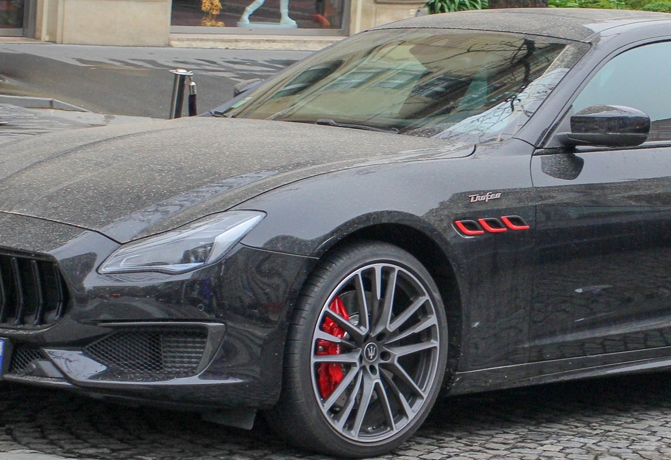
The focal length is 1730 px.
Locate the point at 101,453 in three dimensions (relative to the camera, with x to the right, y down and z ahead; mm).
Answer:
(-743, 712, 5596)

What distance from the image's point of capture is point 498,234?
581 centimetres

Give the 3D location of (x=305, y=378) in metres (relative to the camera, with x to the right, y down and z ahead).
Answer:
(-0.09, 0.46, 5.41)

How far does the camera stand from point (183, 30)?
21.0m

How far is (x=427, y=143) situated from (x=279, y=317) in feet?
3.21

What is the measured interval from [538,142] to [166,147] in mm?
1292

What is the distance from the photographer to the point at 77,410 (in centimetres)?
616

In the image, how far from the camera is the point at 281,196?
213 inches

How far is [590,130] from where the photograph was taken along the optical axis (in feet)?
19.5

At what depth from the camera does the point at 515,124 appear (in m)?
6.09

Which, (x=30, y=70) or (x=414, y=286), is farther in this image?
(x=30, y=70)

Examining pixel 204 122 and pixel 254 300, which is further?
pixel 204 122

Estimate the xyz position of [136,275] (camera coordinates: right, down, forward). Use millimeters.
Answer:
(-597, 136, 5262)

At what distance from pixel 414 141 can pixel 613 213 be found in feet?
2.51

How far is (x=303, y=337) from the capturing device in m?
5.38

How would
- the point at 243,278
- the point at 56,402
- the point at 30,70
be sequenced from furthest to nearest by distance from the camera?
the point at 30,70 > the point at 56,402 > the point at 243,278

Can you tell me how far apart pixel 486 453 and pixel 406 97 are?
4.55ft

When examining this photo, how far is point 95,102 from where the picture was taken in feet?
50.7

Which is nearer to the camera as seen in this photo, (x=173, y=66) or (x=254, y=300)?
(x=254, y=300)

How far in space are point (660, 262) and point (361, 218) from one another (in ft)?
4.43

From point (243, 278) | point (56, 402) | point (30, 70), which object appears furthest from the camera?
point (30, 70)

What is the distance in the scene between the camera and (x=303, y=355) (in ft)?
17.7

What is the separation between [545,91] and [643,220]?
0.58 meters
